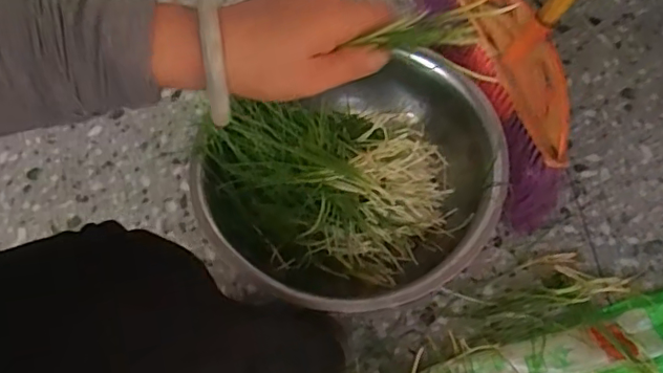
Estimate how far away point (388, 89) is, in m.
0.619
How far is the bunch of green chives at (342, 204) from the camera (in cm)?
68.6
